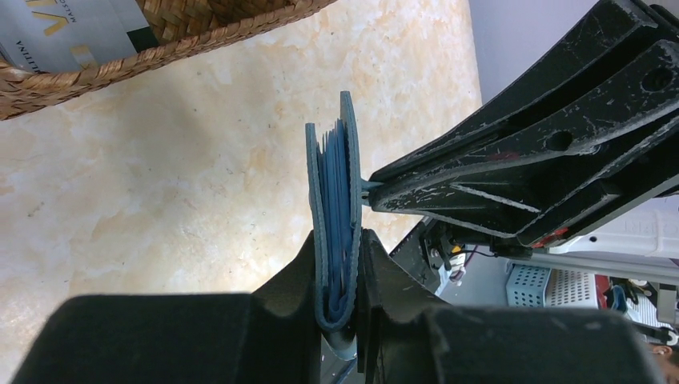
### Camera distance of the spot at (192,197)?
0.24 m

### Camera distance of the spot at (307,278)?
0.09 m

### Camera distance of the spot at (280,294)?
0.08 m

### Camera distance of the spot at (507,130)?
0.15 m

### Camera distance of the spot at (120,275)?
0.21 m

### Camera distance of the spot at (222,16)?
0.25 m

